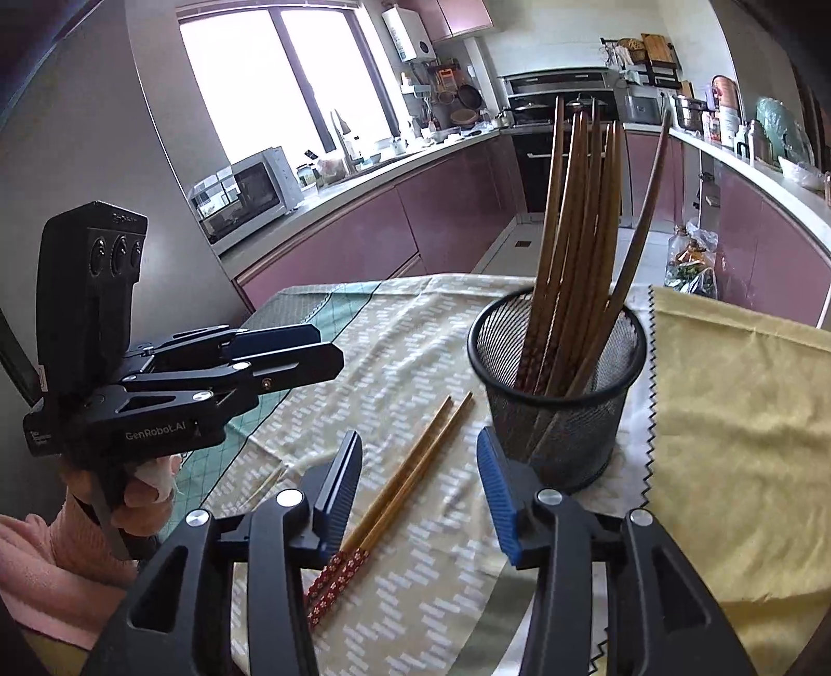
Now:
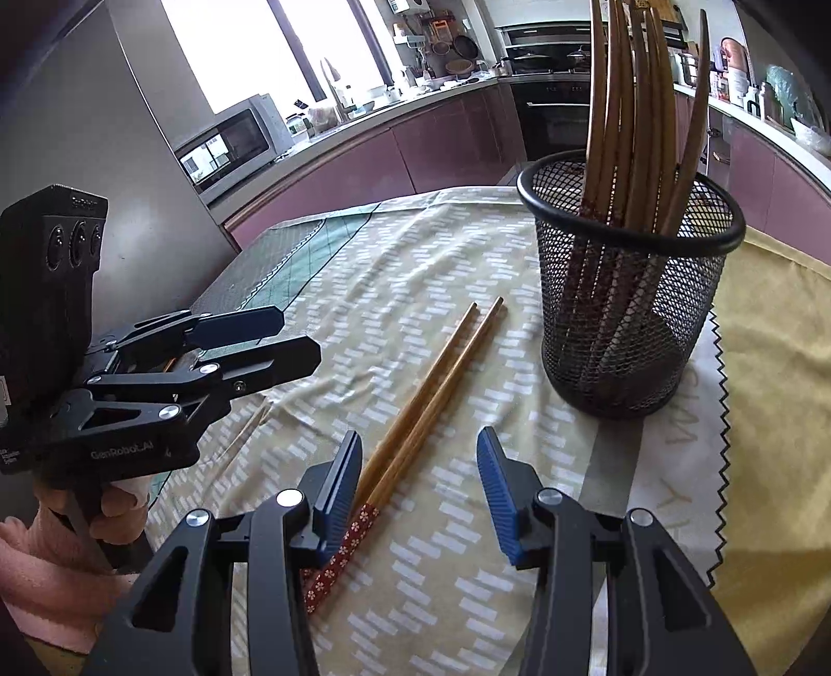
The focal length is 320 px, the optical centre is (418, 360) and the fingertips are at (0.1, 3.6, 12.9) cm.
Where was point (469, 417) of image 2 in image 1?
[437, 489]
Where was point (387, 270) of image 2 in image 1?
[382, 357]
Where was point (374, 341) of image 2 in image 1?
[370, 422]
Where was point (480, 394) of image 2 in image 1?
[446, 472]
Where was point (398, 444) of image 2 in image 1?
[384, 505]
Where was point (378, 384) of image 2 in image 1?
[372, 458]
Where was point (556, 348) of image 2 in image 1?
[505, 431]
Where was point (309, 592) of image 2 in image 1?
[315, 608]
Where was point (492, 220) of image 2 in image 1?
[473, 311]
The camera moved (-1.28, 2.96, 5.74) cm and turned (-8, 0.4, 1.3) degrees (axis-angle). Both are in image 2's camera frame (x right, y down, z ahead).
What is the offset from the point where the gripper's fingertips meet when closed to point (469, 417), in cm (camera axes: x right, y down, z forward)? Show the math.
Match in image 1: (437, 489)
Lens distortion: small
With the camera's turn undone = (437, 489) rotated by (8, -0.4, -1.3) degrees = (436, 439)
Disparity in x = 436 - 469 = -33 px
Pixels from centre = 436 - 418 = 18 px
Depth = (focal length * move right - pixels from centre * move ahead) / disparity = (320 * (-1.28) - 18 * 5.74) / (-33) = (-409.6 - 103.32) / (-33) = -512.92 / (-33) = 15.5 cm
Right of the camera = (x - centre x) * depth / focal length = (469 - 418) * 15.5 / 320 = 2.5 cm
Down from the camera = (y - centre y) * depth / focal length = (417 - 360) * 15.5 / 320 = 2.8 cm
From the fingertips = (right, down, depth) - fingertips = (2.5, 2.8, 15.5) - (0.1, 3.6, 12.9) = (2.4, -0.8, 2.6) cm
Between the fingers? no
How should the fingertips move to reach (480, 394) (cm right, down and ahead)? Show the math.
Match in image 1: (446, 472)
Lens distortion: small
With the camera's turn undone = (446, 472) rotated by (8, -0.4, -1.3) degrees = (445, 423)
Disparity in x = 445 - 480 = -35 px
Pixels from centre = 445 - 418 = 27 px
Depth = (focal length * move right - pixels from centre * move ahead) / disparity = (320 * (-1.28) - 27 * 5.74) / (-35) = (-409.6 - 154.98) / (-35) = -564.58 / (-35) = 16.1 cm
Right of the camera = (x - centre x) * depth / focal length = (480 - 418) * 16.1 / 320 = 3.1 cm
Down from the camera = (y - centre y) * depth / focal length = (394 - 360) * 16.1 / 320 = 1.7 cm
From the fingertips = (right, down, depth) - fingertips = (3.1, 1.7, 16.1) - (0.1, 3.6, 12.9) = (3.0, -1.9, 3.2) cm
Between the fingers? no
